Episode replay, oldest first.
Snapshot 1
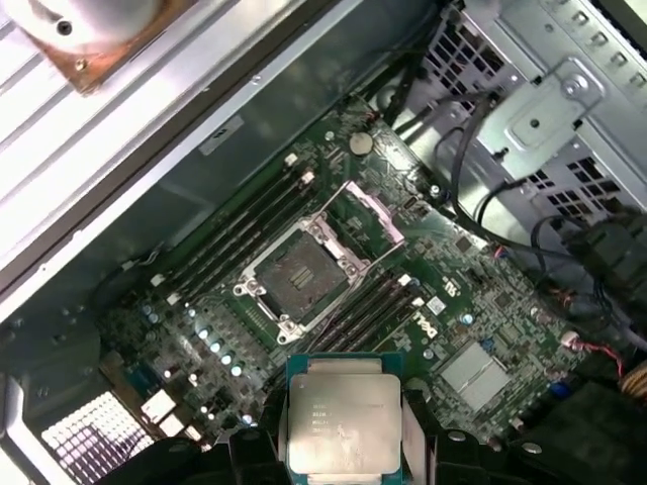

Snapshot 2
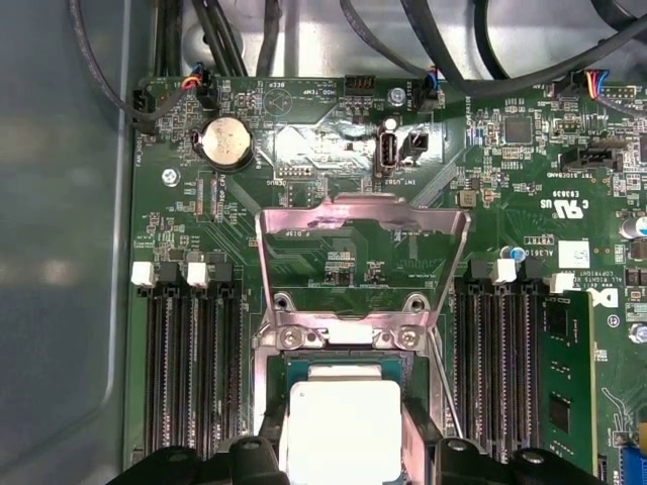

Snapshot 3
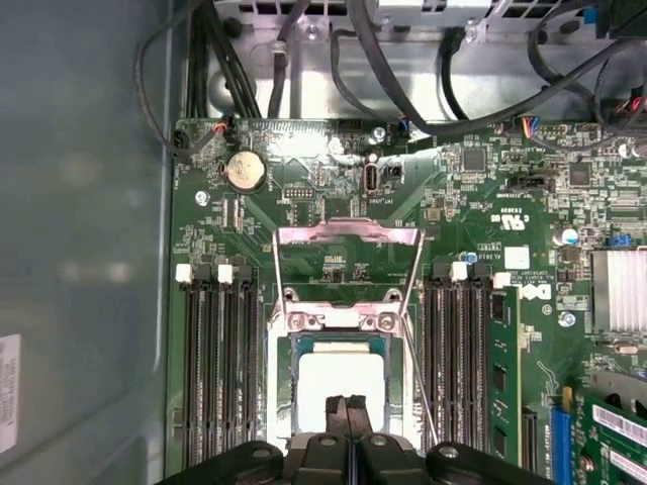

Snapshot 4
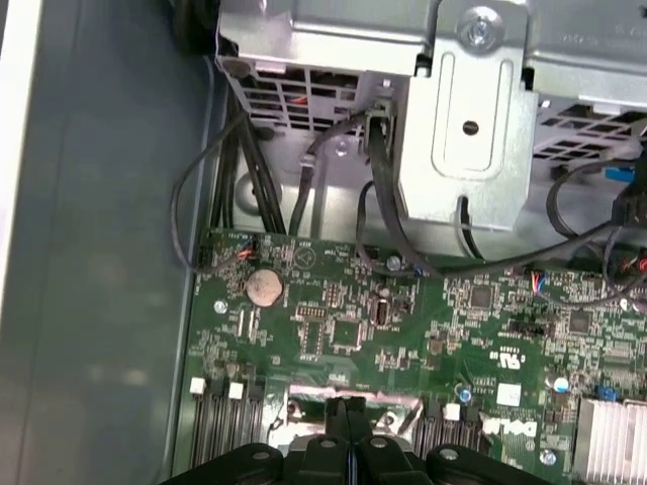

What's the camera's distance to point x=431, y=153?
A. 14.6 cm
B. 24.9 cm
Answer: A
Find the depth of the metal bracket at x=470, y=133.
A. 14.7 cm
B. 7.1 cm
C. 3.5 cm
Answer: A
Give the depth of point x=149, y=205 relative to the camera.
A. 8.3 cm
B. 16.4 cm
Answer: B
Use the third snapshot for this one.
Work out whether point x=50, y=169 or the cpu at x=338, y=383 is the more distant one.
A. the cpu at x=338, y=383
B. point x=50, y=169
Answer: A
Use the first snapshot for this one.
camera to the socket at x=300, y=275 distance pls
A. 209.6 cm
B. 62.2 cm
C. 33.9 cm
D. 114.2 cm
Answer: C
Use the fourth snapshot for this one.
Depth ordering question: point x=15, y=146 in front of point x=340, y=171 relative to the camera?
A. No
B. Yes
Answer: B
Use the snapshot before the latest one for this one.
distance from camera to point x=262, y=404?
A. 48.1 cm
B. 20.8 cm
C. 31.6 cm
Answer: B
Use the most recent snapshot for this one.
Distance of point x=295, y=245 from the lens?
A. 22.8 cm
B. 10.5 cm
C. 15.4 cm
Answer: A
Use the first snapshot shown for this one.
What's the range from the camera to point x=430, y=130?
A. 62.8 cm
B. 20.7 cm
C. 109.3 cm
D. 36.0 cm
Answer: D
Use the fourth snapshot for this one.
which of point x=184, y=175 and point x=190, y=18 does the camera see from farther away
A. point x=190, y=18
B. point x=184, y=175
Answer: B
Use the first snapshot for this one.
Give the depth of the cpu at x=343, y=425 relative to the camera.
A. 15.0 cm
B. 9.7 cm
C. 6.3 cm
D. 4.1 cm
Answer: A
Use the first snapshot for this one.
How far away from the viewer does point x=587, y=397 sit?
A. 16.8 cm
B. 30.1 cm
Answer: B
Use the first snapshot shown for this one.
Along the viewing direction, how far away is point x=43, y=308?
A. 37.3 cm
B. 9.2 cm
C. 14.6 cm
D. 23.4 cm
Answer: D
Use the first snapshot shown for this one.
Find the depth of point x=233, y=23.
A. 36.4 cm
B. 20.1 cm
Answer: A
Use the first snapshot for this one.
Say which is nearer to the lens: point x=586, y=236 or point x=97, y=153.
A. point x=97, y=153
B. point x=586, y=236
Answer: B
